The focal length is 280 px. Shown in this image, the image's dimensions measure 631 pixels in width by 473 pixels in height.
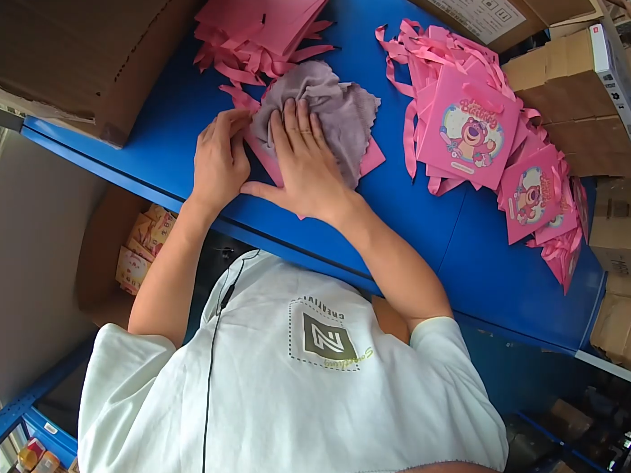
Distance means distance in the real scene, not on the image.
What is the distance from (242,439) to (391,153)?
431 mm

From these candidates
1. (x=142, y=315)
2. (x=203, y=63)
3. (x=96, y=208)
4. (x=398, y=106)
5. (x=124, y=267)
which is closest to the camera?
(x=142, y=315)

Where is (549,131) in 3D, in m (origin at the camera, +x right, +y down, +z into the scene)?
(0.507, -0.224, 0.406)

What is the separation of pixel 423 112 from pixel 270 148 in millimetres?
247

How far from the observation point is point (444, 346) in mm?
304

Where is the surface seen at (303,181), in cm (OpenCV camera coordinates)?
(-1.5, -7.1, 35.2)

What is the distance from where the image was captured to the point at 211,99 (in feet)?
1.206

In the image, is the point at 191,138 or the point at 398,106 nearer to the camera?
the point at 191,138

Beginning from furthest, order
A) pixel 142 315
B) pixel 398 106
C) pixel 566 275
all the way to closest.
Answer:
pixel 566 275, pixel 398 106, pixel 142 315

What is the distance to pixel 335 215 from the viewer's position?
1.174ft

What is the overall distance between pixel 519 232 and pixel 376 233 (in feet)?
1.200

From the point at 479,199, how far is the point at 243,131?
42.7 cm

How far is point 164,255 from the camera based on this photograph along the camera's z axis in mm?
324

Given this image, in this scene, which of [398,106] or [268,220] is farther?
[398,106]

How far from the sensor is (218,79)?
0.369m

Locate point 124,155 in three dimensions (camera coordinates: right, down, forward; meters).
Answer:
(-0.305, -0.127, 0.350)

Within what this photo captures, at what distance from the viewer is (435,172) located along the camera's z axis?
0.417 metres

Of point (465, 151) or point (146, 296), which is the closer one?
point (146, 296)

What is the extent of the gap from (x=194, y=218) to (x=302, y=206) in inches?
5.59

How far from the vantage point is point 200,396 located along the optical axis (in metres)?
0.167

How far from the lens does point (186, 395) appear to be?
6.53 inches

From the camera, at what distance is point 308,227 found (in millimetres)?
387

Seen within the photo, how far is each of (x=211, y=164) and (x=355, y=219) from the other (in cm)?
19.7
